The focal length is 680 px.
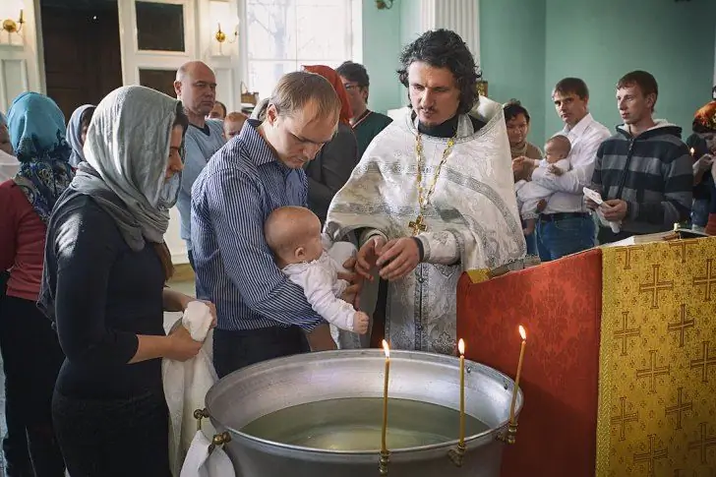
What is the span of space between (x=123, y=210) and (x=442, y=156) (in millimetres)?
1039

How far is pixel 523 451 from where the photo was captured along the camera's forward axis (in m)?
1.60

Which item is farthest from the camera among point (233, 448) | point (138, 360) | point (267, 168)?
point (267, 168)

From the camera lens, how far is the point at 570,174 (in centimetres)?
383

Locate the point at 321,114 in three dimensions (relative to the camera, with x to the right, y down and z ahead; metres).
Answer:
(-0.09, -0.29, 1.59)

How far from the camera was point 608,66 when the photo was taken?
23.5 feet

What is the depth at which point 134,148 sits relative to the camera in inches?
55.4

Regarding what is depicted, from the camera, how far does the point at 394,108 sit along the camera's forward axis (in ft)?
27.3

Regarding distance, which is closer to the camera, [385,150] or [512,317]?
[512,317]

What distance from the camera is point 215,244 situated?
5.35 ft

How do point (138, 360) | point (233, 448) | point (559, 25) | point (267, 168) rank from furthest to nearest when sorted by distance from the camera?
point (559, 25) > point (267, 168) > point (138, 360) > point (233, 448)

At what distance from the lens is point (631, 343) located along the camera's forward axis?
147 cm

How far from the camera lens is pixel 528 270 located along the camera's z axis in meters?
1.52

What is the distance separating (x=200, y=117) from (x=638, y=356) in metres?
2.79

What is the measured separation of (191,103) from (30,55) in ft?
9.91

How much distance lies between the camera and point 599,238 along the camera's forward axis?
411 cm

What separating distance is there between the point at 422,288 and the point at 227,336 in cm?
67

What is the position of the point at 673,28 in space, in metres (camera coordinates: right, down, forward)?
(3.04, -2.03, 6.57)

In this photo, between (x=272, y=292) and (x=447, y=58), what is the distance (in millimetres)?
931

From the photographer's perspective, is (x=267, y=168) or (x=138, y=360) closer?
(x=138, y=360)

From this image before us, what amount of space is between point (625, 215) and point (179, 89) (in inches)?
94.5

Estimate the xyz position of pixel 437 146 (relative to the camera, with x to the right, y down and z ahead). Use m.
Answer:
(0.25, -0.29, 2.11)

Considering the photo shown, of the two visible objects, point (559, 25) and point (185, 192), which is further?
point (559, 25)
